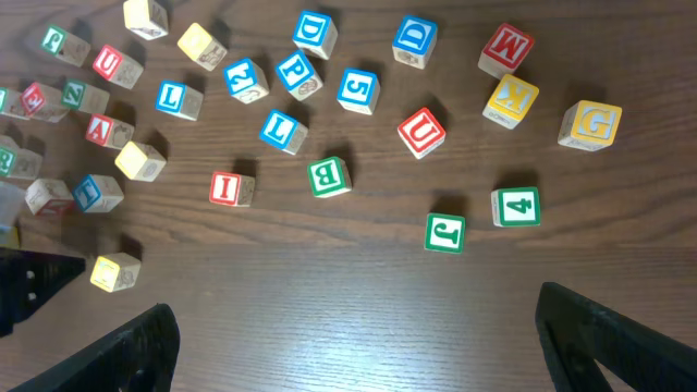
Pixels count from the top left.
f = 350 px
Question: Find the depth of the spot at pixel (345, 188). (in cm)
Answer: About 31.9 centimetres.

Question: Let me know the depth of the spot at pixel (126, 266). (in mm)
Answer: About 369 millimetres.

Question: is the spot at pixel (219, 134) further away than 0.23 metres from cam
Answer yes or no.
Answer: Yes.

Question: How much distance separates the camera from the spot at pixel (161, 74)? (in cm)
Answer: About 39.6 centimetres.

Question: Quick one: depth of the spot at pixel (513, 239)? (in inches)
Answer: About 12.0 inches.

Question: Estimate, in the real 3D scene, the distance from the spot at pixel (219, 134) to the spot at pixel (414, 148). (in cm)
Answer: About 20.8 centimetres.

